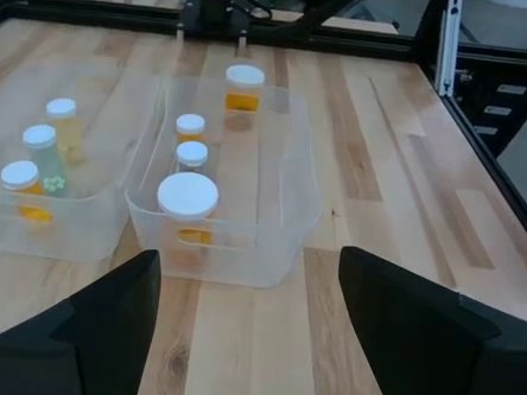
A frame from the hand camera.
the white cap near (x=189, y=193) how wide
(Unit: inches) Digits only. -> 1.7
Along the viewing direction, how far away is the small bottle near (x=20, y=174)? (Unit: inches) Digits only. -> 11.5
